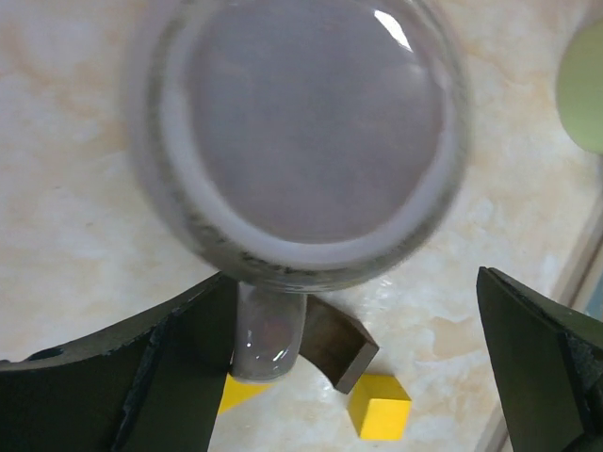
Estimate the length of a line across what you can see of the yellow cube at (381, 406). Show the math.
Physical size ≈ 3.6 cm
Edge pixels: (347, 405), (410, 408)
Size in pixels = √((410 − 347)² + (408 − 405)²) = 63 px
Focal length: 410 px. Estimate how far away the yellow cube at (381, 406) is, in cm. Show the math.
Depth = focal length × physical size / size in pixels = 410 × 3.6 / 63 = 23.4 cm
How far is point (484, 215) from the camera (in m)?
0.242
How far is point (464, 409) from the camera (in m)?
0.264
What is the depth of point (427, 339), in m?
0.246
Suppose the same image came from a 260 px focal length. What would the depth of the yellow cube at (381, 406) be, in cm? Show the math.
Depth = focal length × physical size / size in pixels = 260 × 3.6 / 63 = 14.9 cm
